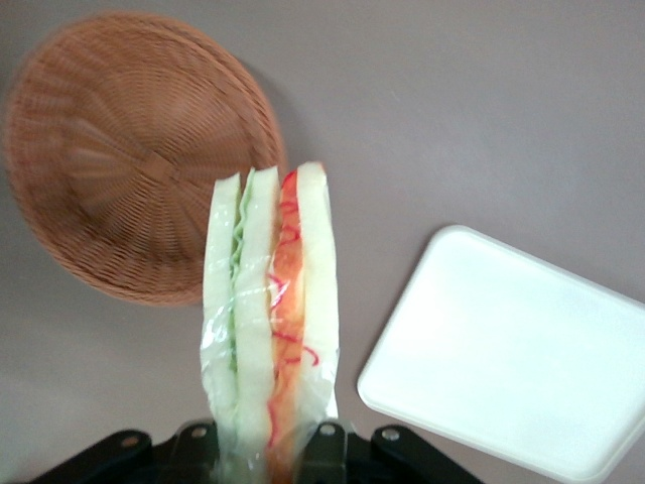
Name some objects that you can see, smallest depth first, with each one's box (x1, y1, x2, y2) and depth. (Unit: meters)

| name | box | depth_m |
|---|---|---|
| brown wicker basket | [5, 12, 286, 306] | 0.426 |
| white plastic tray | [359, 226, 645, 484] | 0.497 |

